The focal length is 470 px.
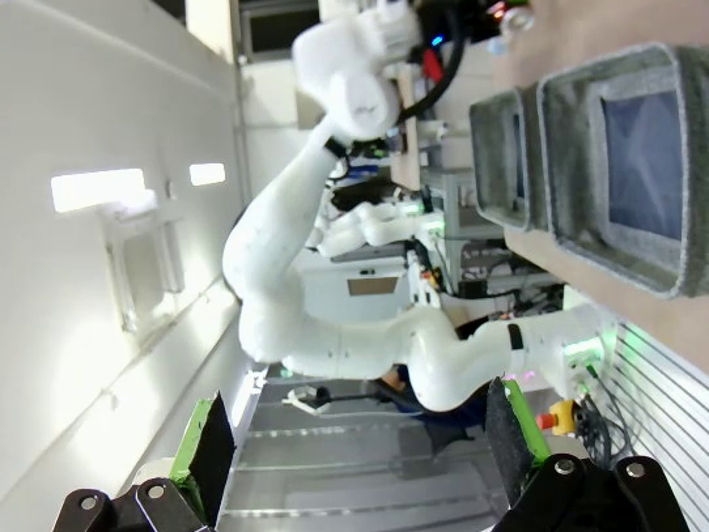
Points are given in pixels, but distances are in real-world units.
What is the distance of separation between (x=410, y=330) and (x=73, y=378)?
6.164 ft

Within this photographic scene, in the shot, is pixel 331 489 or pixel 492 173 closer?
pixel 492 173

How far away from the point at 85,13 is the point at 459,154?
2.371 m

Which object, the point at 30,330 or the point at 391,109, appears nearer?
the point at 391,109

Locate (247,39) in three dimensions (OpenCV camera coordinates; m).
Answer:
(-1.210, -2.604, 5.018)

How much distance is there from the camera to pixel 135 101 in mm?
2800

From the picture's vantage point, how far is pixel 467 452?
148.99 inches

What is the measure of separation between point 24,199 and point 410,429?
350.6 centimetres

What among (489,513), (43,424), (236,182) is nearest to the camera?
(43,424)

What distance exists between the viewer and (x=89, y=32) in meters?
2.221

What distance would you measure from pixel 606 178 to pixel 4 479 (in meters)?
2.109

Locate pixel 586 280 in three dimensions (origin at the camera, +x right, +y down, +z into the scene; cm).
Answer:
(34.6, 2.1, 66.0)

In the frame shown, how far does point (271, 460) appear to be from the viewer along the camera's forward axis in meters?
3.784

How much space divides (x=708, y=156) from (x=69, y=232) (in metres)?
2.442

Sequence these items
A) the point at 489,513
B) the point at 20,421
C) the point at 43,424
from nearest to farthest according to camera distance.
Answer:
the point at 20,421, the point at 43,424, the point at 489,513

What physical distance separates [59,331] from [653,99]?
230.0 centimetres

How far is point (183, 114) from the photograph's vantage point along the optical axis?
3.582 m

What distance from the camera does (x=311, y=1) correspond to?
16.250ft

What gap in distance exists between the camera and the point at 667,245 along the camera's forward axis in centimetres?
43.9

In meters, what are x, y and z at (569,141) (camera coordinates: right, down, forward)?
(0.284, -0.164, 0.576)

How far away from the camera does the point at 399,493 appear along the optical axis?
3.447 m

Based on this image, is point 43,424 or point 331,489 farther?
point 331,489

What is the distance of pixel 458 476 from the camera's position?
3.572 m
